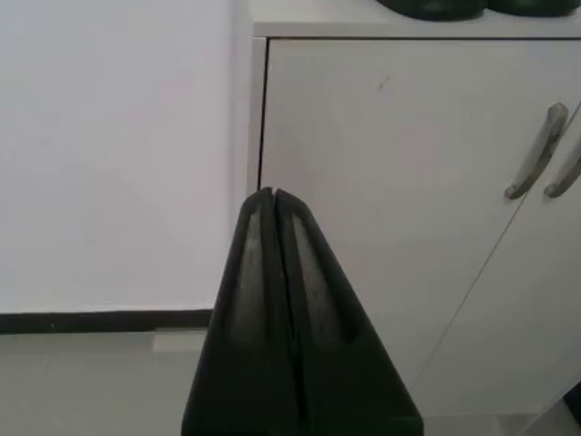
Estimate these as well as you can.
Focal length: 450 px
Seen from the camera, pixel (454, 174) lies at a depth of 36 cm.
Weighing pixel (76, 264) against the handles at pixel (549, 140) for camera distance, the nearer is the handles at pixel (549, 140).
distance from pixel (420, 240) to pixel (132, 392) is roughly 59 cm
